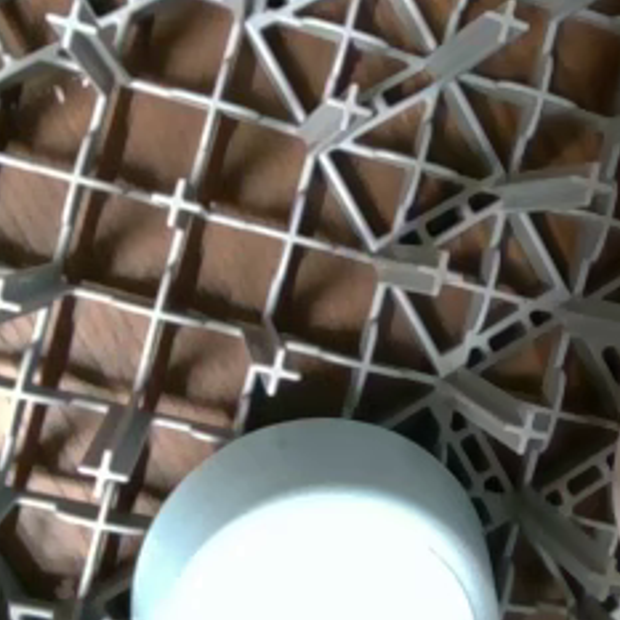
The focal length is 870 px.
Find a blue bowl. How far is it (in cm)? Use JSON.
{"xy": [315, 586], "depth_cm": 24.7}
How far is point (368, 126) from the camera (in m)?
0.330
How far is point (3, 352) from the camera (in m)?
0.315
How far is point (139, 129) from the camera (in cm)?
32.2
